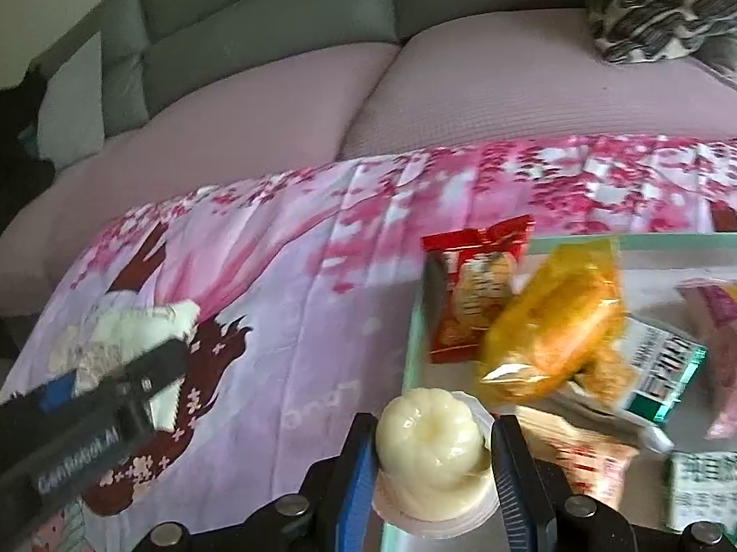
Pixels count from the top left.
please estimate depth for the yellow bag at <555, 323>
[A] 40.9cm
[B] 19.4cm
[B]
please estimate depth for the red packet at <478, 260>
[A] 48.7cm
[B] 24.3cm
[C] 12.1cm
[B]
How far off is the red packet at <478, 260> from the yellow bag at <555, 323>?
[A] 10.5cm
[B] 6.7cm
[B]
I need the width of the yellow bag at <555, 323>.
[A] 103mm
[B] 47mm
[B]
